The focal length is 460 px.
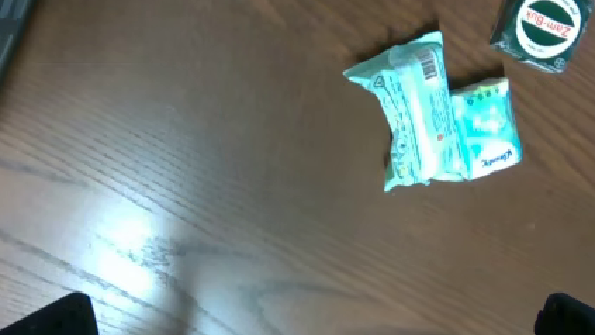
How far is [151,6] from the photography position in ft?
1.110

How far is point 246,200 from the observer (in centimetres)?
38.0

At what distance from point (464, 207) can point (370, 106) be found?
5.18 inches

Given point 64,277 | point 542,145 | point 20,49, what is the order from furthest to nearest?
point 542,145
point 64,277
point 20,49

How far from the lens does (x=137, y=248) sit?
375 mm

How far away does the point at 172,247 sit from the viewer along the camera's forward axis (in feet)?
1.242

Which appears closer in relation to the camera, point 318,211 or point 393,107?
point 393,107

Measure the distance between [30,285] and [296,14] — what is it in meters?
0.299

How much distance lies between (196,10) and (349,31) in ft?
0.393

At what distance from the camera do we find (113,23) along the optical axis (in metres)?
0.337

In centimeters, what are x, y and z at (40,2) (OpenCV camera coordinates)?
(-18.3, -11.8, 32.7)

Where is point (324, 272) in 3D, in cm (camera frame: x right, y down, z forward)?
(2.4, 9.2, 40.5)

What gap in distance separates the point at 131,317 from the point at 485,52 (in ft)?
1.226

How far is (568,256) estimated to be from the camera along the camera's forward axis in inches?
17.40

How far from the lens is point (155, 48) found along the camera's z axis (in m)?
0.345

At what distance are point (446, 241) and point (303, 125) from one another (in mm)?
173

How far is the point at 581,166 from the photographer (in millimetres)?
423

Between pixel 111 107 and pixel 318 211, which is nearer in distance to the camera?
pixel 111 107

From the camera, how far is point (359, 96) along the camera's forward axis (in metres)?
0.375

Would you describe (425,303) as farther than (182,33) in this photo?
Yes

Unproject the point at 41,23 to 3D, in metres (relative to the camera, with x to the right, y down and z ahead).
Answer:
(-0.183, -0.104, 0.330)

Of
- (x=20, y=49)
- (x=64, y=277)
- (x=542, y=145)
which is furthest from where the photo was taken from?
(x=542, y=145)

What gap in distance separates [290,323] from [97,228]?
0.596 feet
